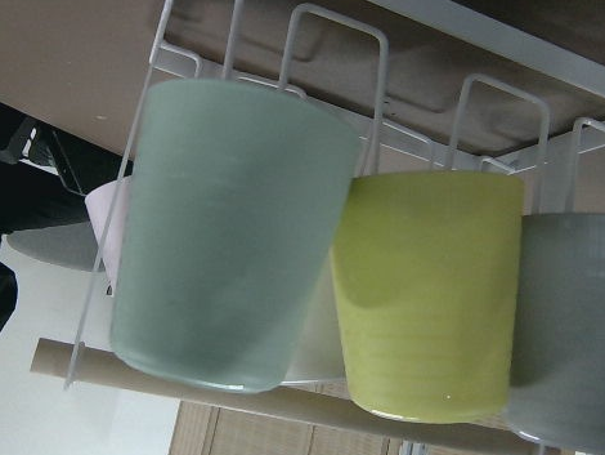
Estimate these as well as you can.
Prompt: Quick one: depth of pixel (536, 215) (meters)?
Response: 0.236 meters

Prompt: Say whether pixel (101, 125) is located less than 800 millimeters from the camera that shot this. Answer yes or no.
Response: yes

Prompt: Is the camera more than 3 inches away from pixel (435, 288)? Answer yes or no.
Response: yes

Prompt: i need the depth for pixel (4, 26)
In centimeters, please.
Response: 34.4 centimeters

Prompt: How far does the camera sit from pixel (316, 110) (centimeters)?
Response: 17.1 centimeters

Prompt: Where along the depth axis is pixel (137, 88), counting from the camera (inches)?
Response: 15.7 inches

